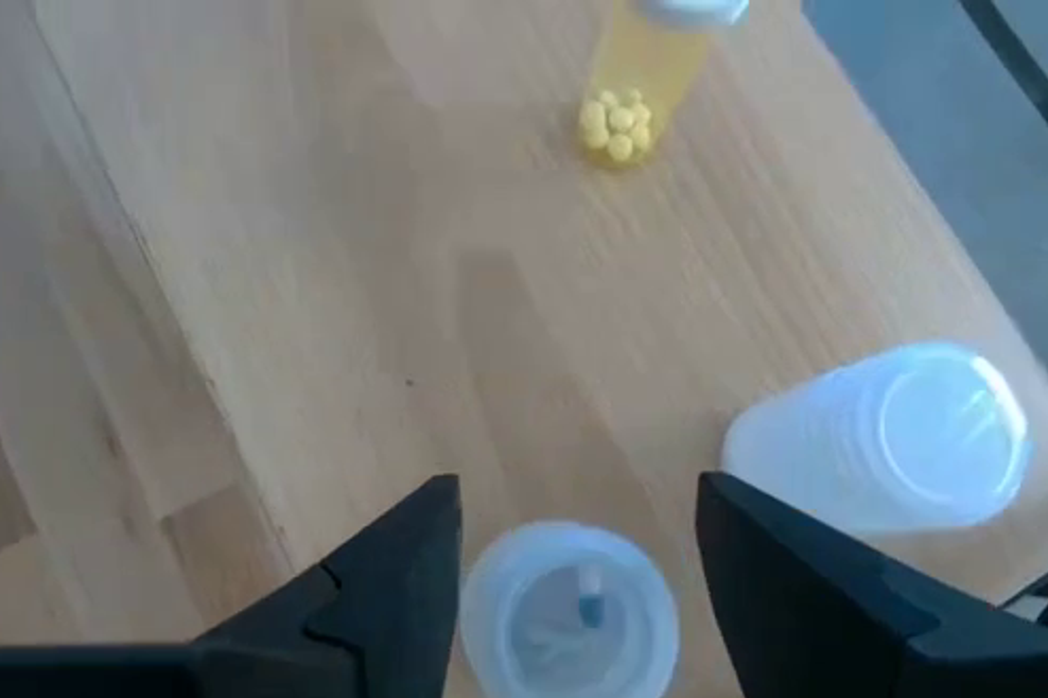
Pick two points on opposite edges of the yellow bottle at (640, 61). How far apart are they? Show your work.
Physical size ≈ 2.3 cm
Endpoints: (603, 36), (686, 91)
Size in the image = √((686 − 603)² + (91 − 36)²) = 100 px
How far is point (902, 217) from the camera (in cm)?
19.2
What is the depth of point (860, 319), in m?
0.185
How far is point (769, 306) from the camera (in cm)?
18.3
